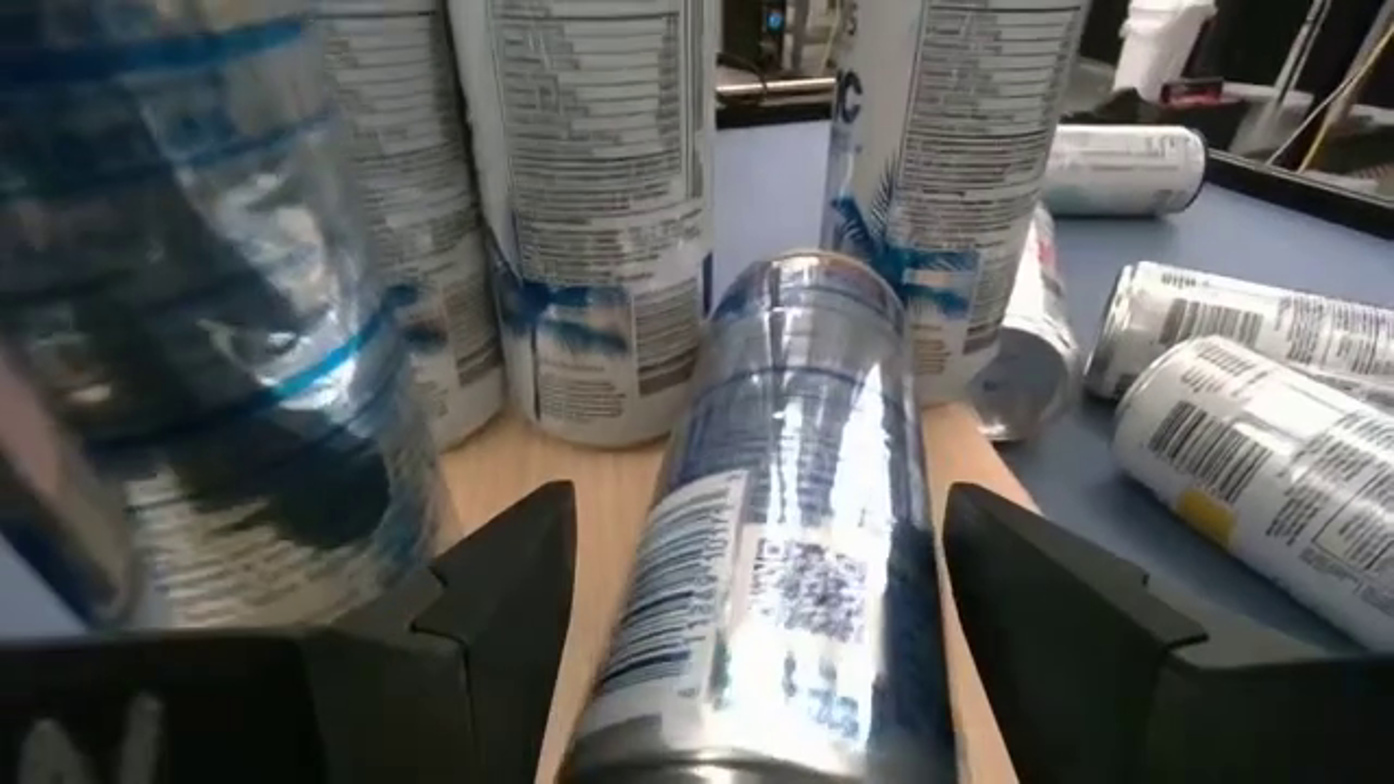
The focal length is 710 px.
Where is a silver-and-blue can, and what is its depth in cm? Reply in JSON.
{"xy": [950, 64], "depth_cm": 16.1}
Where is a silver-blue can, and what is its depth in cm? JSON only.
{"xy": [201, 329], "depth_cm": 9.1}
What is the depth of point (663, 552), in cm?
10.2
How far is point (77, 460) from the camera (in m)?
0.091
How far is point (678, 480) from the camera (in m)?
0.117
